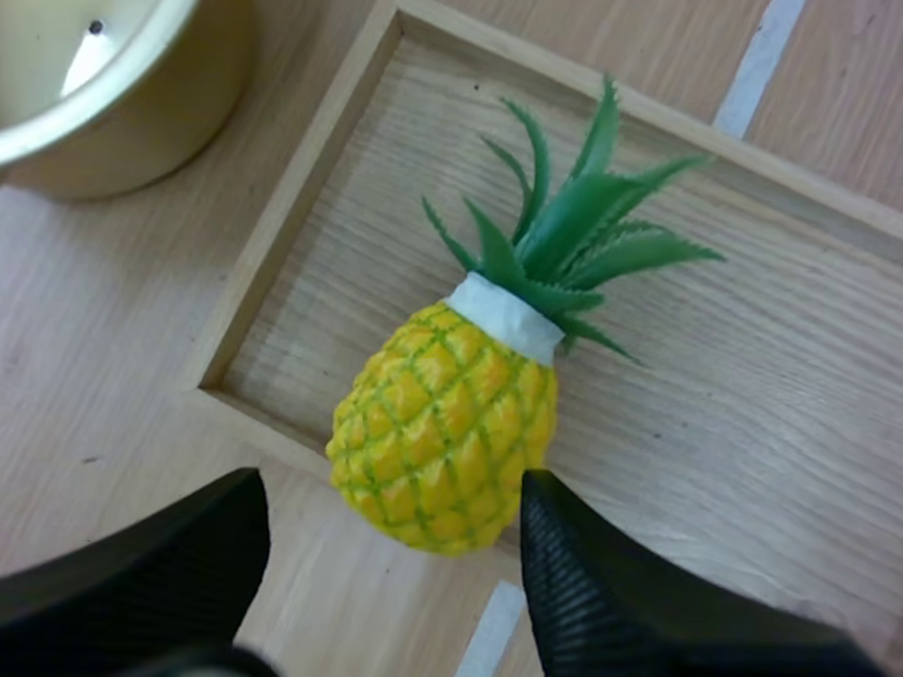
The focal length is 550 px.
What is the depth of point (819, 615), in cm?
17.9
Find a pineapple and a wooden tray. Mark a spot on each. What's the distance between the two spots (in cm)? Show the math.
Pineapple: at (440, 426), depth ≈ 13.2 cm
Wooden tray: at (754, 440), depth ≈ 18.3 cm
Offset in the image plane ≈ 10.5 cm
Depth offset = 18.3 - 13.2 = 5.1 cm
Distance = sqrt(offset in the image plane^2 + depth offset^2) = sqrt(10.5^2 + 5.1^2) = 11.7 cm
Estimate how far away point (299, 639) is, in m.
0.194
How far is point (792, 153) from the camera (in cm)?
19.8
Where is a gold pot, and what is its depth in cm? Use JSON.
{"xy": [117, 88], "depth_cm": 13.8}
